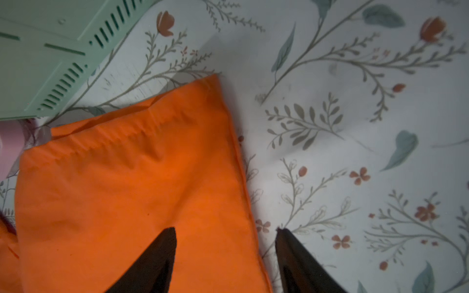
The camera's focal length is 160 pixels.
<question>I need to know whether the green file holder at (x=38, y=63) is less than 200 millimetres from the hand's fingertips.</question>
<answer>yes</answer>
